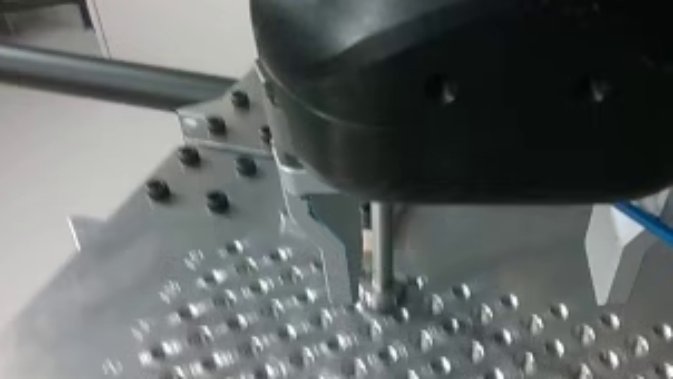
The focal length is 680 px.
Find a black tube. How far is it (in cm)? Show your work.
Pixel: (121, 81)
Edges: (84, 95), (90, 60)
Apparent size = sqrt((90 - 84)^2 + (95 - 60)^2) = 36 px
Actual size ≈ 2.5 cm
Depth = focal length * actual size / apparent size = 680 * 2.5 / 36 = 47.2 cm
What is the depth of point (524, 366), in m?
0.250
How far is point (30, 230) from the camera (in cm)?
139.5
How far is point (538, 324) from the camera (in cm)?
26.6
